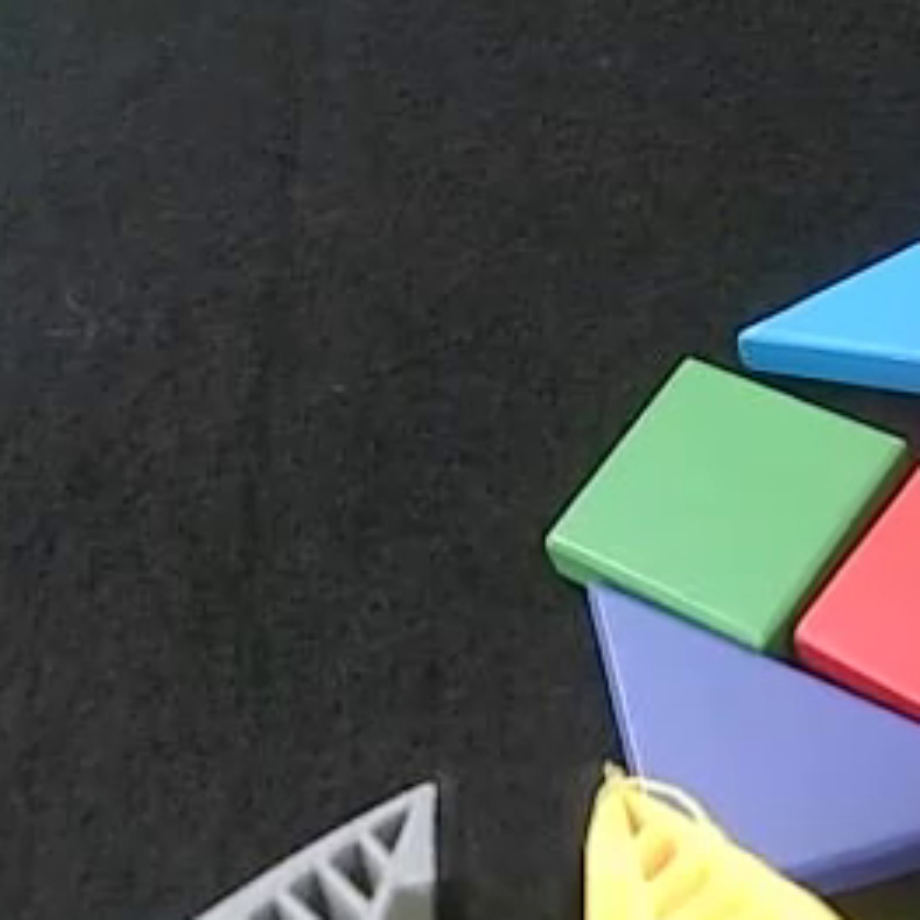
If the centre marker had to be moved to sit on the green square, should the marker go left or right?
right
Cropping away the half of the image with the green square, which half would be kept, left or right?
left
